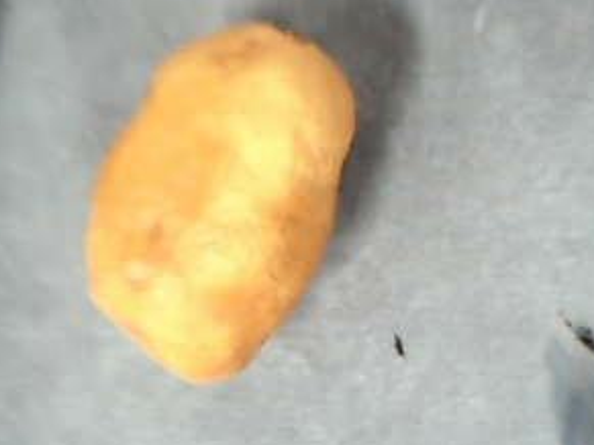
### What distance separates the potato seen at x=219, y=199 from the camera? (Unit: centimeters) Round it.
Roughly 21 cm

### How far are the potato seen at x=219, y=199 and the spot at x=466, y=280 from each other? (Unit: centimeters) Round it.
Roughly 7 cm

### Which of the spot at x=466, y=280 or the spot at x=188, y=413 is the shorter distance from the camera?
The spot at x=466, y=280

### The spot at x=576, y=3: more than 52 cm from the lens or not?
No

### Give the depth of the spot at x=225, y=358 relative to the camera. (Unit: centimeters) Round it.
Roughly 22 cm

